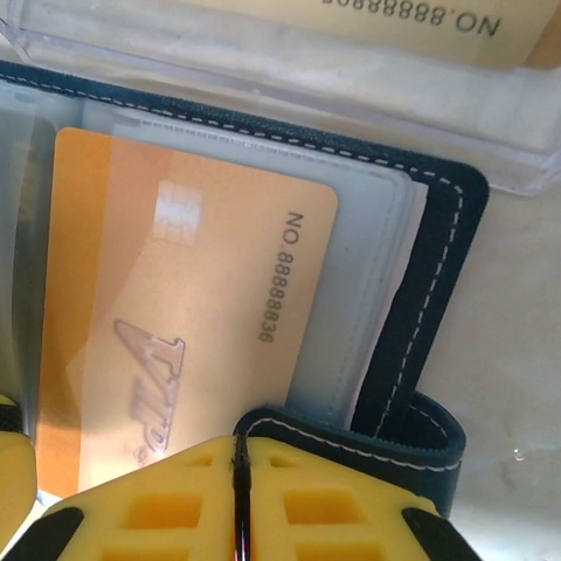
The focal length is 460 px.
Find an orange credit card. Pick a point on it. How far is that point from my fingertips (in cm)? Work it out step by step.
Where the fingertips would meet: at (245, 459), depth ≈ 9.3 cm
Orange credit card: at (186, 257), depth ≈ 8.3 cm
Ahead = object depth − fingertip depth = 8.3 − 9.3 = -1.0 cm
Right of the fingertips ≈ -1.1 cm
Down from the fingertips ≈ -4.0 cm
Distance = √(ahead² + right² + down²) = √((-1.0)² + (-1.1)² + (-4.0)²) = 4.3 cm
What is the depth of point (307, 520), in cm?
7.2
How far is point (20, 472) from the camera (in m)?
0.09
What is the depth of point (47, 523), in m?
0.06
